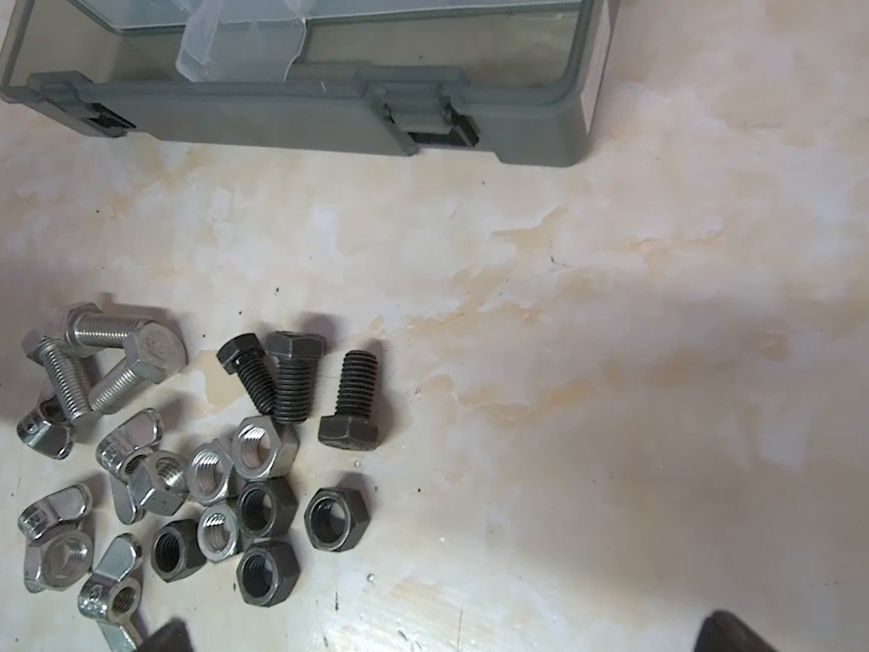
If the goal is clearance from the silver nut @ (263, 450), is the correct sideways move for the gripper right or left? right
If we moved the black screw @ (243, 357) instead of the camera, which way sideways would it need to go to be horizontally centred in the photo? right
